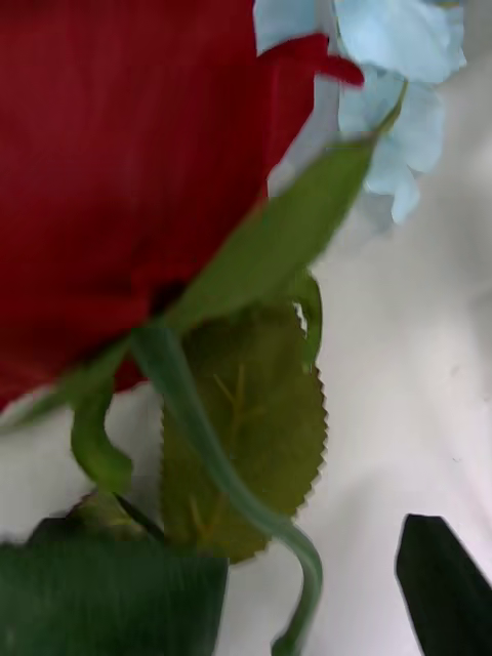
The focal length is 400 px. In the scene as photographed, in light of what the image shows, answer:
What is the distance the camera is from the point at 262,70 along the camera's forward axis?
10.7 centimetres

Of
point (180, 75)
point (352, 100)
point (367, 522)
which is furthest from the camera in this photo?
point (367, 522)

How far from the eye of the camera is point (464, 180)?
0.156m

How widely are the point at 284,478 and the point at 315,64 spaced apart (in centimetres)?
11.7

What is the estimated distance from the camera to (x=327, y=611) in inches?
5.82

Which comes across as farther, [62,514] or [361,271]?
[361,271]

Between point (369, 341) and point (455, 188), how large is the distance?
0.233 ft

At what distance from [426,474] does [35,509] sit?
0.471 ft

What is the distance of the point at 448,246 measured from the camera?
0.512ft

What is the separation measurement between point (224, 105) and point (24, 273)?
0.064 meters

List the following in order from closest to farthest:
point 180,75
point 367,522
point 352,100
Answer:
point 180,75 < point 352,100 < point 367,522

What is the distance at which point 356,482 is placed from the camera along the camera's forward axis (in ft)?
0.483

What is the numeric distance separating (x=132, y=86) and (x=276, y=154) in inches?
1.65

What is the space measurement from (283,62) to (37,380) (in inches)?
4.17

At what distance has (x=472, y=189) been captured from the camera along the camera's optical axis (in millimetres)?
159

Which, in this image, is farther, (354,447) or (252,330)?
(354,447)

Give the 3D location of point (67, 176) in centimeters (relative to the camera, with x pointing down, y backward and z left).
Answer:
(-3.4, -9.0, 4.0)

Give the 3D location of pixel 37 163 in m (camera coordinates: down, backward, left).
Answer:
(-0.036, -0.088, 0.046)

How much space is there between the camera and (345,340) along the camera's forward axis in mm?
138

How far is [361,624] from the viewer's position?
156 millimetres

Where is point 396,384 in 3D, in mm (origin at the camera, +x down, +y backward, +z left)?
(21, -151, -57)

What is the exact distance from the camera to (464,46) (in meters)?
0.149

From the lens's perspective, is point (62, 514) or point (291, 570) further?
point (291, 570)
